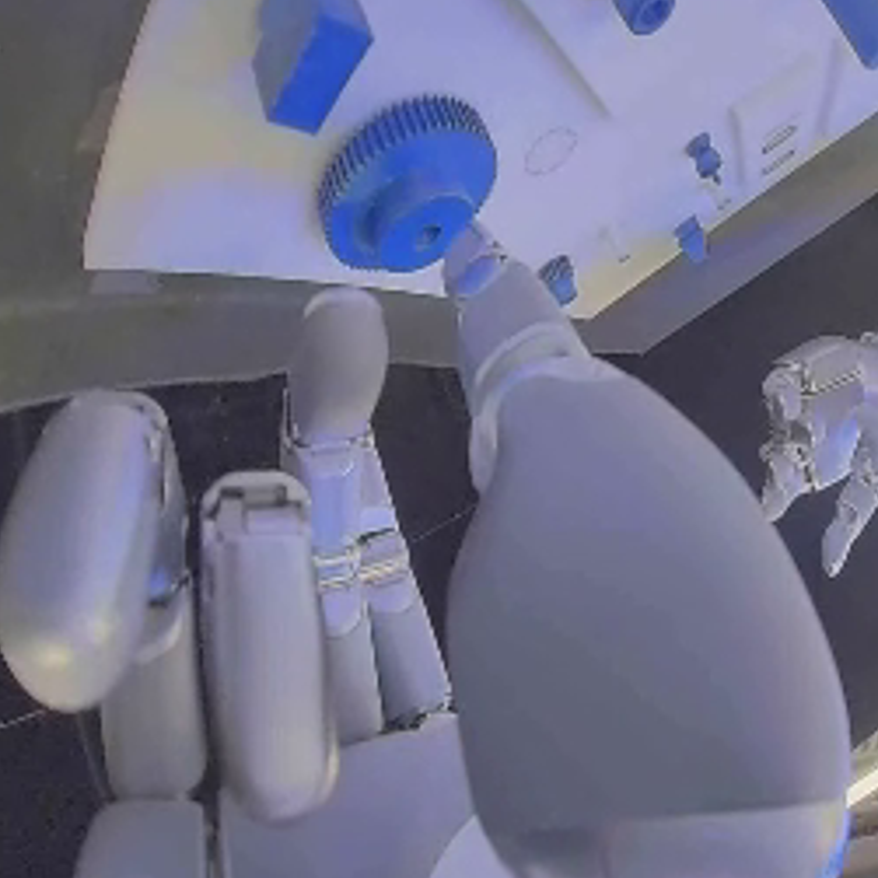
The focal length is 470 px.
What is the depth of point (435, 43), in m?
0.11
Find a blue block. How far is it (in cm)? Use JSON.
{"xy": [309, 36], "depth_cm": 6.5}
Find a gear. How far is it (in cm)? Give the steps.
Location: (411, 180)
Opposite edges: (343, 263), (468, 107)
Apparent size = sqrt((468 - 343)^2 + (263 - 107)^2) = 200 px
True size ≈ 5.5 cm
Depth = focal length * true size / apparent size = 470 * 5.5 / 200 = 12.9 cm
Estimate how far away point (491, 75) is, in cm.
12.4
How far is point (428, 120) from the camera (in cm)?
11.8
